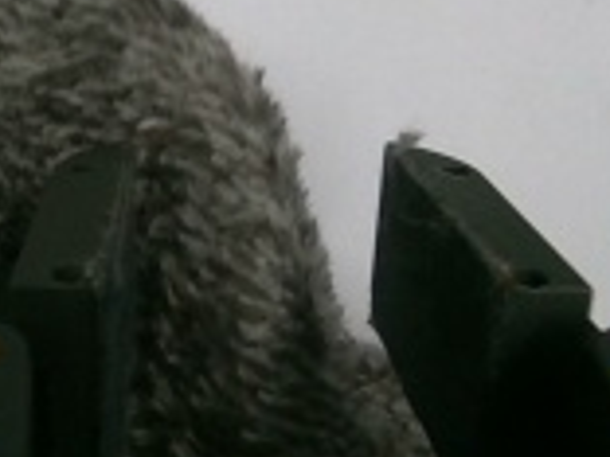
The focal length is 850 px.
distance camera to the spot at <510, 302>: 76 millimetres
sensor-to-spot at <314, 306> distance: 107 millimetres
distant one of the spot at <385, 83>, the spot at <150, 228>: the spot at <385, 83>
depth reading for the spot at <174, 322>: 108 millimetres
